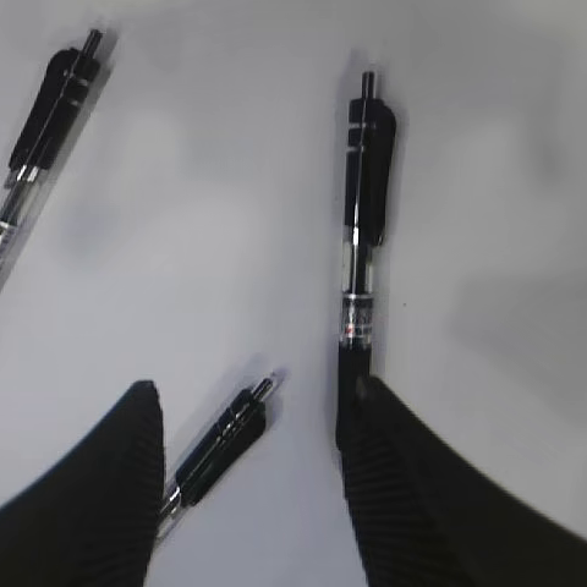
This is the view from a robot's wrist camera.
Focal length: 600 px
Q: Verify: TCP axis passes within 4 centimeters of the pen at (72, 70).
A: No
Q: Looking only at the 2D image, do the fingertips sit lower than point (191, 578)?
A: No.
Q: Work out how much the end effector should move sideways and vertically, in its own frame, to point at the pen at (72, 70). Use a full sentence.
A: It's 5.9 centimeters left and 5.0 centimeters up in the gripper's frame.
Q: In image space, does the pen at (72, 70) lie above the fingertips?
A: Yes.
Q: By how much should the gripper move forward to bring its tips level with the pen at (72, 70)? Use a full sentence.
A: The along-axis distance from the fingertips to the pen at (72, 70) works out to 12.0 centimeters.
